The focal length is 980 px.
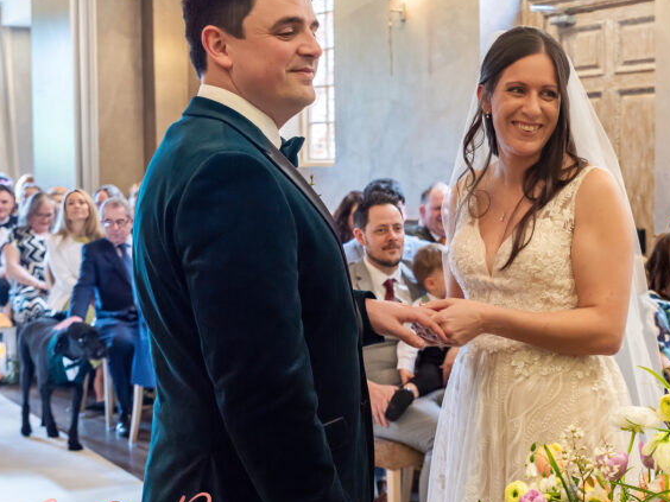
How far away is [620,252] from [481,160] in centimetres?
53

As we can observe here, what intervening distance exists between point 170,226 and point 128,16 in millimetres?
10820

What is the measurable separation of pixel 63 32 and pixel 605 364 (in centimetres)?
1075

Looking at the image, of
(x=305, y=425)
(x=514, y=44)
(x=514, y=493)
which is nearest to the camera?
(x=514, y=493)

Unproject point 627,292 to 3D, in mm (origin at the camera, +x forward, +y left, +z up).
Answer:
(2053, -628, -90)

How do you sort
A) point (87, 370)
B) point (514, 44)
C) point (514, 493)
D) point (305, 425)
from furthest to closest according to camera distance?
point (87, 370) → point (514, 44) → point (305, 425) → point (514, 493)

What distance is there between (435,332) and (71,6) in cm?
1040

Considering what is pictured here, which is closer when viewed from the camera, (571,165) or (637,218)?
(571,165)

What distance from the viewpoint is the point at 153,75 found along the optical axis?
11.5 metres

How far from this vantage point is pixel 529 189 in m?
2.15

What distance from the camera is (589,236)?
80.6 inches

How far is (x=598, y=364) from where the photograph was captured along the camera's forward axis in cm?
215

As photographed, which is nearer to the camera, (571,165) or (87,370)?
(571,165)

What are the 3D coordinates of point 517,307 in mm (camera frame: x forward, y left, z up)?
(2154, -406, -127)

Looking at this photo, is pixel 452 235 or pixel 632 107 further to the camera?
pixel 632 107

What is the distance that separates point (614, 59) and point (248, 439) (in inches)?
240

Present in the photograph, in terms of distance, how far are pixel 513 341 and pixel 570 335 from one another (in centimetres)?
18

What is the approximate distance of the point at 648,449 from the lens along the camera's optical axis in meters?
1.13

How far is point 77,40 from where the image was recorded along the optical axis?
11.5 meters

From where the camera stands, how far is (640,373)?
93.5 inches

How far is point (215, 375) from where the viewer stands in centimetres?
140

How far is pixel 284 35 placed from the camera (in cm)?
155

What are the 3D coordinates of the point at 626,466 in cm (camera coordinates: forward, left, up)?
(117, -36, -26)
